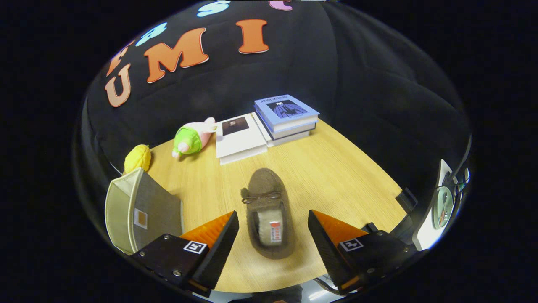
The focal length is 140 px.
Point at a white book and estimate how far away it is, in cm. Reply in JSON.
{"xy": [241, 143], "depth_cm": 42.9}
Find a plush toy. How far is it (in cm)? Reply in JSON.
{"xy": [193, 135], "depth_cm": 40.2}
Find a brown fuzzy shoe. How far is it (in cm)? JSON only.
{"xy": [271, 232], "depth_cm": 20.2}
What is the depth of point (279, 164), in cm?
39.1
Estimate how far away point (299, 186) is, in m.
0.322
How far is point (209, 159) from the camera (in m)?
0.440
